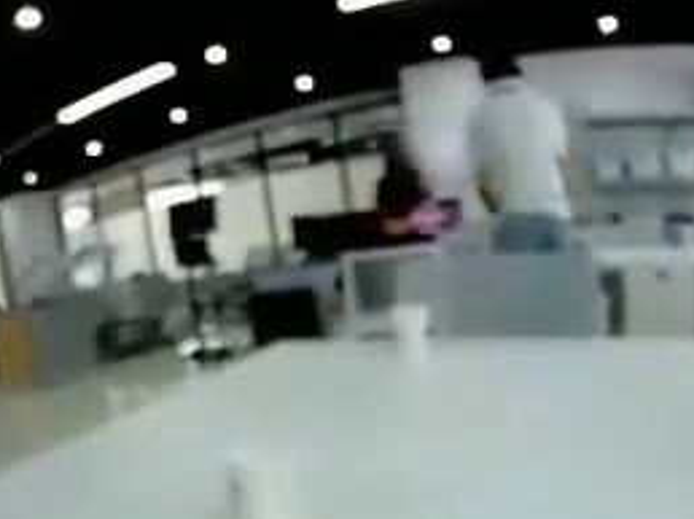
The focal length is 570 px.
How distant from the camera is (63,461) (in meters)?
0.659

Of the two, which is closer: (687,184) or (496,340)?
(496,340)

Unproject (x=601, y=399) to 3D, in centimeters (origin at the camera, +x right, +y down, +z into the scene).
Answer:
(34.7, 16.5, 69.9)

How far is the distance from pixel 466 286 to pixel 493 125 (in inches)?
60.10

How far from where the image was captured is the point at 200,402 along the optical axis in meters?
0.888

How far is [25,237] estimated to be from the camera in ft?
16.282

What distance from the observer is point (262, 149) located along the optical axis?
5569mm

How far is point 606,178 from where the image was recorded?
4.587 meters

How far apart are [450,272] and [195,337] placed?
4.039m

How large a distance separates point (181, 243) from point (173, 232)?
121mm

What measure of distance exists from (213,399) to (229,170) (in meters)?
4.926

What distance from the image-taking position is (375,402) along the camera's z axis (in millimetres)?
793

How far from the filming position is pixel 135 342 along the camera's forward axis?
4.936 m

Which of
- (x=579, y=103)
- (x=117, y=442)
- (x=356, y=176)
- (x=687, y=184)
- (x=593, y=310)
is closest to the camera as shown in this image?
(x=117, y=442)

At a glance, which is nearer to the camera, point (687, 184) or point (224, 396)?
point (224, 396)

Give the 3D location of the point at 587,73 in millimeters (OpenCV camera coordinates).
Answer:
(2179, -1740, 4637)

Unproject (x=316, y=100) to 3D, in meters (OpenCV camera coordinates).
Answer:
(-0.257, -1.608, 5.621)

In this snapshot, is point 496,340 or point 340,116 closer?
point 496,340

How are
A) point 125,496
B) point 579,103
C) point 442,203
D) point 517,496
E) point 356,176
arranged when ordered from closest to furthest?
1. point 517,496
2. point 125,496
3. point 442,203
4. point 579,103
5. point 356,176

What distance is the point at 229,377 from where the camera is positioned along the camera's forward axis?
3.410 feet

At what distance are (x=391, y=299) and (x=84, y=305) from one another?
11.239ft

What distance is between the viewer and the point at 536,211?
2389 millimetres

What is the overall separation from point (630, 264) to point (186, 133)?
435.8 centimetres
